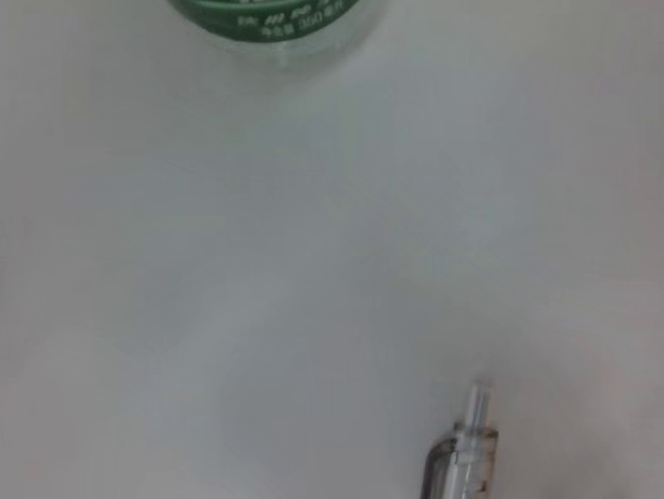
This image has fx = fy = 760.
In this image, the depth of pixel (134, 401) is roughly 7.9 in.
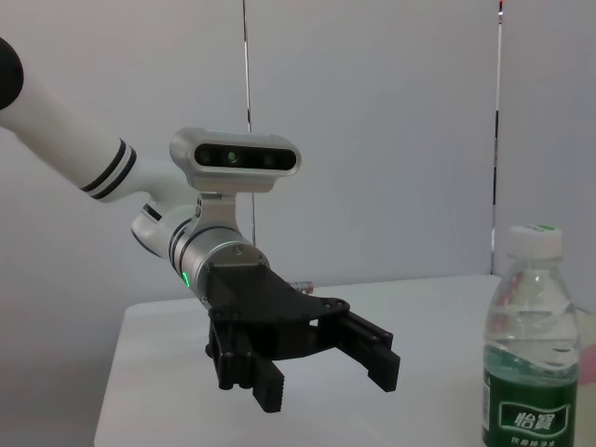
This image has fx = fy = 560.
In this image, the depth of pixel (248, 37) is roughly 31.7 in.
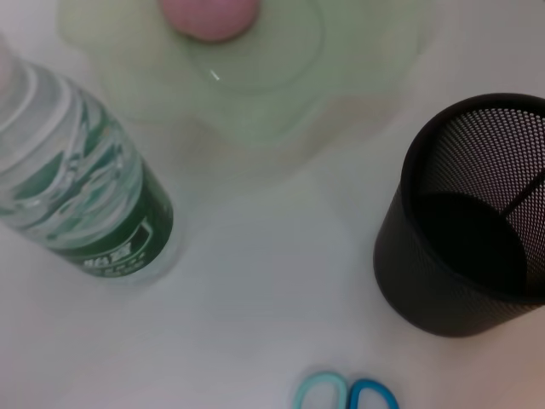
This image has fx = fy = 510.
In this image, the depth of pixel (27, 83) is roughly 6.6 in.
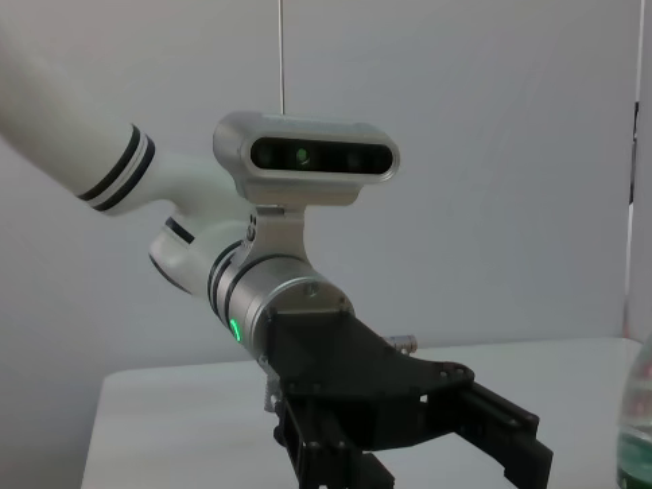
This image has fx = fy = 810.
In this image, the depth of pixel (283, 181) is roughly 13.3 in.
